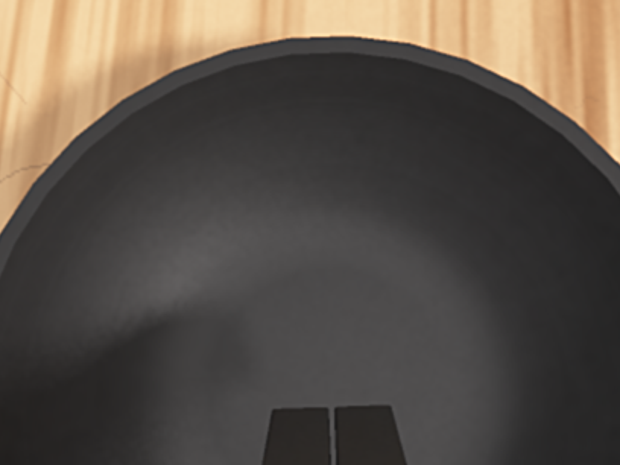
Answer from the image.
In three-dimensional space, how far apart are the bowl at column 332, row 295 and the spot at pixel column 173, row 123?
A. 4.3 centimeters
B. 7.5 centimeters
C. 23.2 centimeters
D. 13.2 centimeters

A. 4.3 centimeters

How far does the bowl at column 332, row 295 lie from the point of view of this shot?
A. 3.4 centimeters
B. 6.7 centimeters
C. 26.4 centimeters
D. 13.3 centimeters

D. 13.3 centimeters

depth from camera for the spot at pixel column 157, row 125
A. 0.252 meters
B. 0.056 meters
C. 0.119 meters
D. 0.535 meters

C. 0.119 meters

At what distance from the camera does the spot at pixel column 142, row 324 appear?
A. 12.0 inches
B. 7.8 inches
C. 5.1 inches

C. 5.1 inches

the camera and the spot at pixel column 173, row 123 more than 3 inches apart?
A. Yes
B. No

A. Yes

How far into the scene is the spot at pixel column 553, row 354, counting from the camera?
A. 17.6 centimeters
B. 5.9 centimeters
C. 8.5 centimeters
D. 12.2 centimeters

D. 12.2 centimeters

